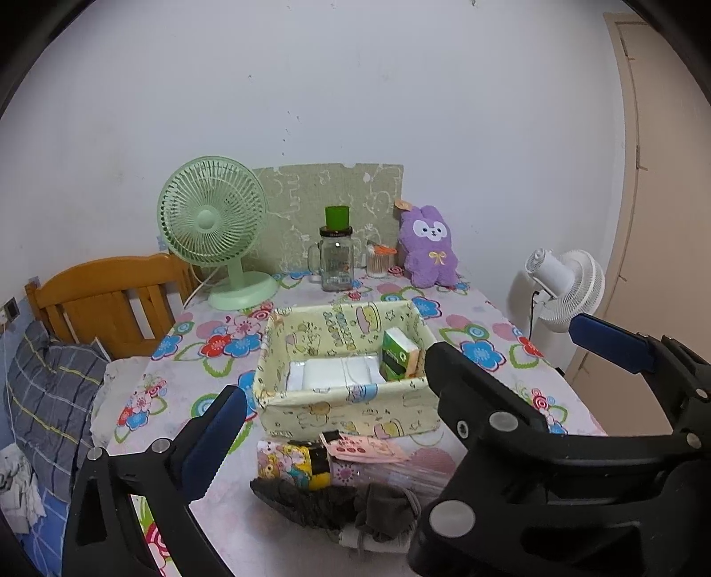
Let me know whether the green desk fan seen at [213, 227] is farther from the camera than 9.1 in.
Yes

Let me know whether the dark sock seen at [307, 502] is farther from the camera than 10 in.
No

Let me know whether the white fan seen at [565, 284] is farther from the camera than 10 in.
Yes

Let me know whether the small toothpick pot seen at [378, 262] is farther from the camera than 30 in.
No

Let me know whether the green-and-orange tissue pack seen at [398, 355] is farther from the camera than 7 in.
Yes

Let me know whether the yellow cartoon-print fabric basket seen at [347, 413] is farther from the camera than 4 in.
Yes

